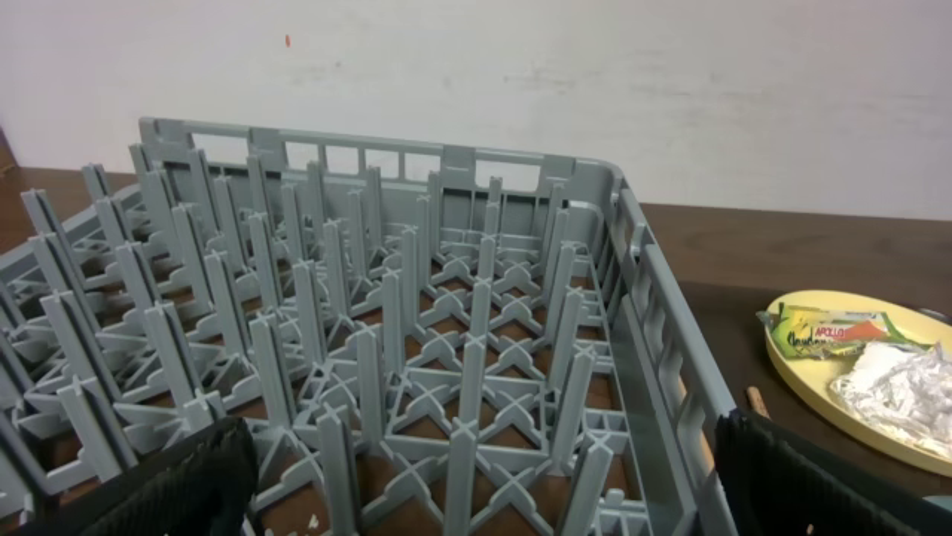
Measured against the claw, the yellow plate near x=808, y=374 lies right.
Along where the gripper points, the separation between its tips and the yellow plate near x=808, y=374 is 21.4 centimetres.
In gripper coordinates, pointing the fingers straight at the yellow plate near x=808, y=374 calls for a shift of 24.3 centimetres to the right and 15.3 centimetres down.
